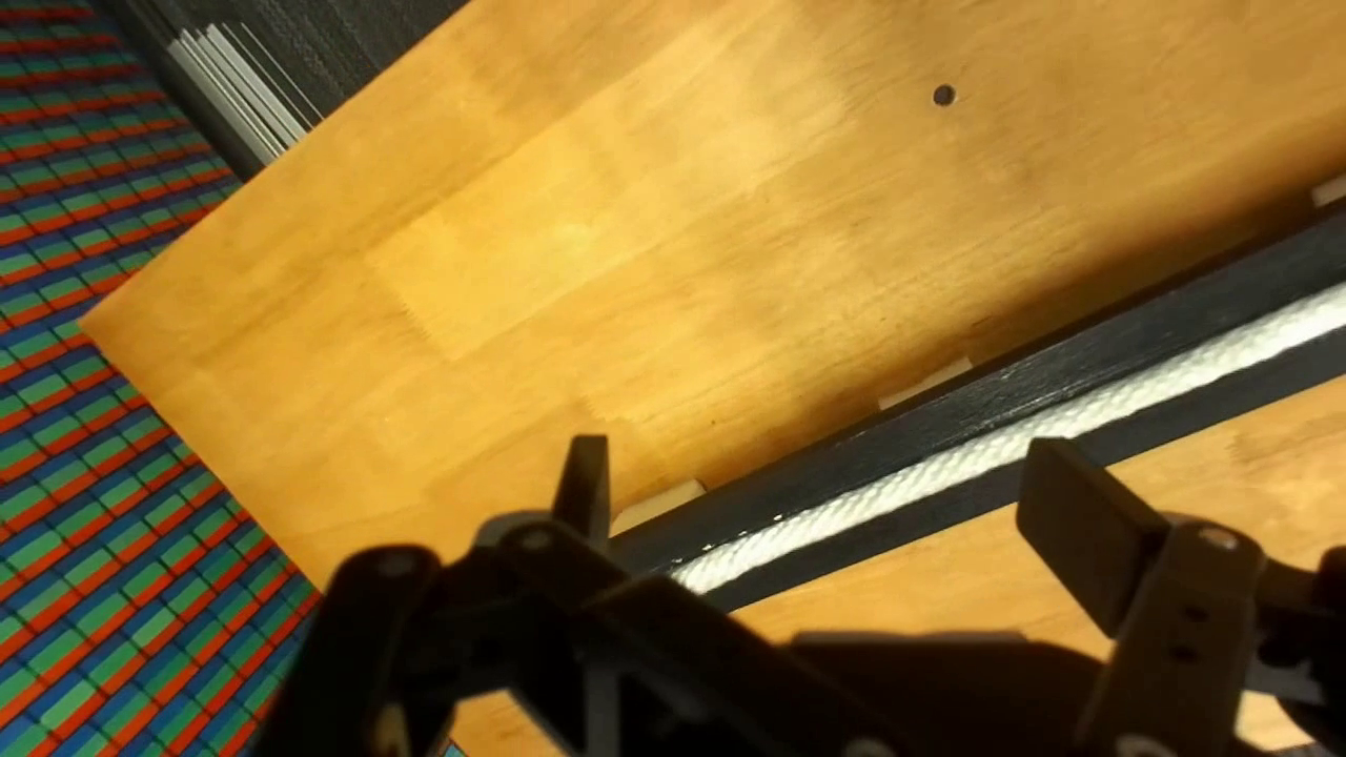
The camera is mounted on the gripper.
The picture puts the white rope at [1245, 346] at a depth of thirty-two centimetres.
